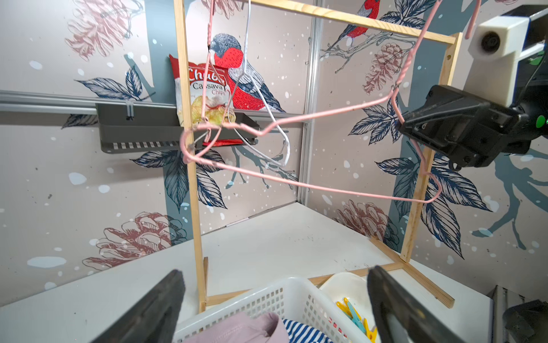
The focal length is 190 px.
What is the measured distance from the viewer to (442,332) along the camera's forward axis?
0.196 ft

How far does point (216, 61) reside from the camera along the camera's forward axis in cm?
66.6

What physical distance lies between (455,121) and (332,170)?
2.289 ft

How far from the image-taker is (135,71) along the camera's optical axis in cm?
53.4

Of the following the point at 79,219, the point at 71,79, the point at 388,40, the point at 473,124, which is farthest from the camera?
the point at 388,40

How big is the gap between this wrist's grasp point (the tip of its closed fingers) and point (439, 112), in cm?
25.7

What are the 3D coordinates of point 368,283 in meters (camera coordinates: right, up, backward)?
(0.048, -0.055, -0.097)

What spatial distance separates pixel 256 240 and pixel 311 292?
1.151 feet

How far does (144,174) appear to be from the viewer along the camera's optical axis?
603 mm

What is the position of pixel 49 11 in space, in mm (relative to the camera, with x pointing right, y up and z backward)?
(-481, 314, -414)

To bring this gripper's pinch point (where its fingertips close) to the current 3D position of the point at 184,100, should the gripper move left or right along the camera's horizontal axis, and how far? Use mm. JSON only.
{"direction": "left", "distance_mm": 149}

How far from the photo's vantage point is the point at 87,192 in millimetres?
518

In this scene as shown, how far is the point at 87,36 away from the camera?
0.459 m

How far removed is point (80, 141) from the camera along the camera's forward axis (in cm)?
48.9

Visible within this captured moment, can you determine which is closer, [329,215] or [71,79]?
[71,79]

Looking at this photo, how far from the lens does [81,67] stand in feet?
1.522

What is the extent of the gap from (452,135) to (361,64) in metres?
0.643

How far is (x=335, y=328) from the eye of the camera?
0.324m

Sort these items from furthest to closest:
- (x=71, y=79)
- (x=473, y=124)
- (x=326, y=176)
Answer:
(x=326, y=176) > (x=71, y=79) > (x=473, y=124)

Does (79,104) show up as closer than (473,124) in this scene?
No

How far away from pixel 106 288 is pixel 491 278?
105.8 cm

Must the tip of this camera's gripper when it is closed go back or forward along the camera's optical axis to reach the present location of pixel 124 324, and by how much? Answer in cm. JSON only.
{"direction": "back", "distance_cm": 3.2}

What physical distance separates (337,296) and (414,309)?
49.2cm

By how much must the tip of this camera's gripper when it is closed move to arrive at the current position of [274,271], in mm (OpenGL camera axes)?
(4, -232, -464)

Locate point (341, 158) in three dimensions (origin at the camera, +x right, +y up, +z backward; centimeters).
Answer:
(31.5, 4.0, -87.7)

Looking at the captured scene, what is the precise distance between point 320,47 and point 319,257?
84.0 cm

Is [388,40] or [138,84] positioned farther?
[388,40]
